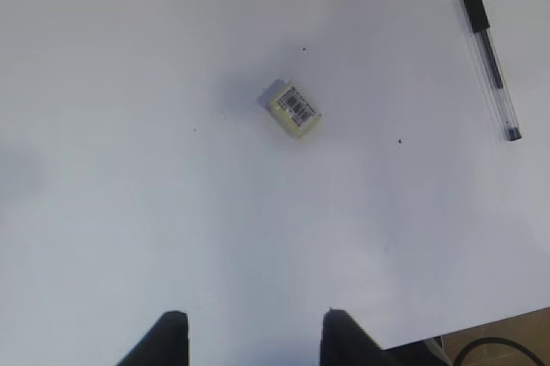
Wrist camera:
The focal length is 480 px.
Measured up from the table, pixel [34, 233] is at 0.0 inches.
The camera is 12.8 inches above the table.
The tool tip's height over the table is 8.2 inches.
